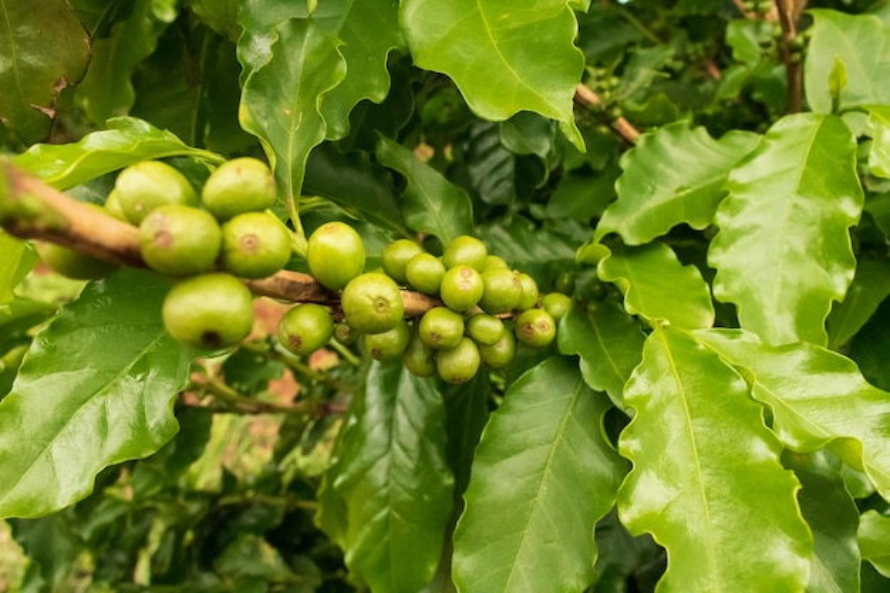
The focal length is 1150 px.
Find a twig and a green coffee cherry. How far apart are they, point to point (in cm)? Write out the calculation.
Twig: at (259, 404), depth ≈ 40.1 cm
Green coffee cherry: at (209, 310), depth ≈ 17.8 cm
Offset across the image ≈ 4.5 cm
Depth offset = 40.1 - 17.8 = 22.3 cm
Distance = sqrt(offset across the image^2 + depth offset^2) = sqrt(4.5^2 + 22.3^2) = 22.7 cm
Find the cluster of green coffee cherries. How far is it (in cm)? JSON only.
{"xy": [337, 260], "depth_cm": 20.6}
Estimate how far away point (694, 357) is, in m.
0.23
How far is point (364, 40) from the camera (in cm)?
24.2
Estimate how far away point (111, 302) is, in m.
0.23
